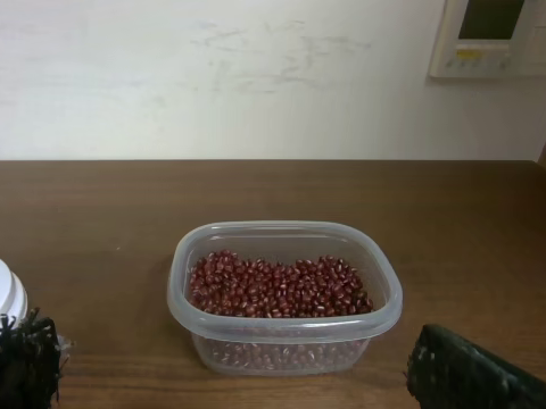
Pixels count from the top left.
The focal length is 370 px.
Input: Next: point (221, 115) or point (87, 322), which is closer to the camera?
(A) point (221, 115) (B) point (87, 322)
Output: (B) point (87, 322)
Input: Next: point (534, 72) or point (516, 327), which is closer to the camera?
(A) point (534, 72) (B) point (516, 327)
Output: (B) point (516, 327)
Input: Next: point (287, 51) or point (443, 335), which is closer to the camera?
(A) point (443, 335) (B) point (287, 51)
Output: (A) point (443, 335)
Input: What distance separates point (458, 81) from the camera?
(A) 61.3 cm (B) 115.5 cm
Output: (A) 61.3 cm
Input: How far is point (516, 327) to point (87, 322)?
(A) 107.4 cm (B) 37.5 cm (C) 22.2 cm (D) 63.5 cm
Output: (B) 37.5 cm
